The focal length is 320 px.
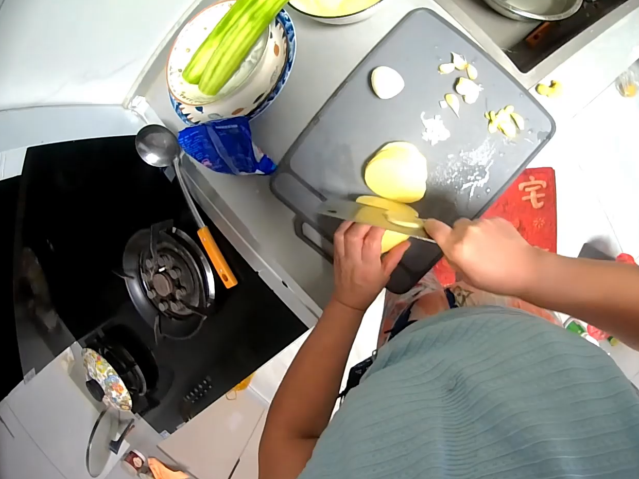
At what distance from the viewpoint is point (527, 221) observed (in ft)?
3.708

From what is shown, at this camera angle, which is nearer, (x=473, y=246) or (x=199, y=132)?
(x=473, y=246)

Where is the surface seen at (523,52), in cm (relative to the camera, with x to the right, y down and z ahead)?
(41.6, -42.1, 48.9)

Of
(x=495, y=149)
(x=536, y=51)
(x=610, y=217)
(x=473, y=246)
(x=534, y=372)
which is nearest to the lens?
(x=534, y=372)

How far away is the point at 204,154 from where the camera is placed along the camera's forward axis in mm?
447

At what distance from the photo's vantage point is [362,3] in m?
0.361

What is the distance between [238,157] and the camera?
17.87 inches

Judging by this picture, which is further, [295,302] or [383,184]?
[295,302]

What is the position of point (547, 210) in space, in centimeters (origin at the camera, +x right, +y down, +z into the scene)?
(95.4, -14.0, 108.3)

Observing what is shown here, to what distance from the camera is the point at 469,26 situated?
1.204ft

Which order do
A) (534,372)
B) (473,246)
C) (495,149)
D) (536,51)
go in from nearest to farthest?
1. (534,372)
2. (473,246)
3. (495,149)
4. (536,51)

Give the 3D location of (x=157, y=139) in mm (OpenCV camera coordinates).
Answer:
(-297, -181, 496)

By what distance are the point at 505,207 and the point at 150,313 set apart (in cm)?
130.8

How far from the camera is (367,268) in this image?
0.396m

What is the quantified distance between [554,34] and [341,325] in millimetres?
774

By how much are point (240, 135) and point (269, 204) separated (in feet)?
0.481

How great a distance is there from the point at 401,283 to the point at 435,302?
3.06 inches

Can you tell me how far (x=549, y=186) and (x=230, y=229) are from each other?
1239 mm

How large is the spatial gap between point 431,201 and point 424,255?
0.086 m

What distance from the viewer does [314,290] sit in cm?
55.7

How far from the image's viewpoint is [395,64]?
0.404 m

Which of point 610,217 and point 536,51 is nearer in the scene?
point 536,51

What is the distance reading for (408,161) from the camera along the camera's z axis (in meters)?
0.419
